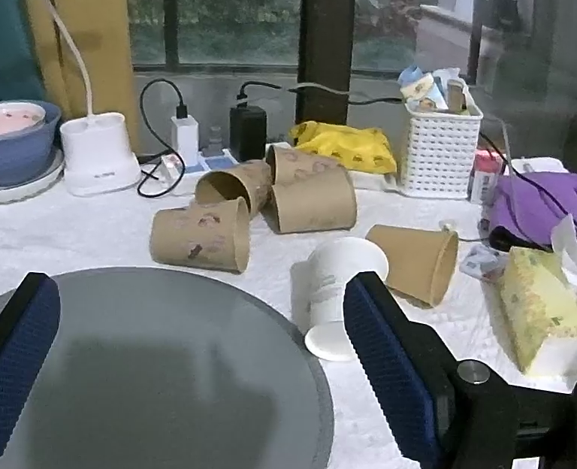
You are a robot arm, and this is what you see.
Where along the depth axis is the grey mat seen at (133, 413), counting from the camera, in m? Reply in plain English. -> In camera coordinates, the grey mat seen at (133, 413) has a depth of 0.297 m.
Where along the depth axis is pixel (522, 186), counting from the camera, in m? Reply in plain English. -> In camera coordinates, pixel (522, 186) has a depth of 0.540 m.
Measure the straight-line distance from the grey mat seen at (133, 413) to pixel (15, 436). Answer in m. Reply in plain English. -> As the crow flies, the grey mat seen at (133, 413) to pixel (15, 436) is 0.086 m.
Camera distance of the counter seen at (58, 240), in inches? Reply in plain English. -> From the lens, the counter seen at (58, 240) is about 18.1 in away.
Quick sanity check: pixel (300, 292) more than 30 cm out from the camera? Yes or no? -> yes
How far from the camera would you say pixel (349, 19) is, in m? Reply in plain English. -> Relative to the camera, pixel (349, 19) sits at a depth of 0.611 m.
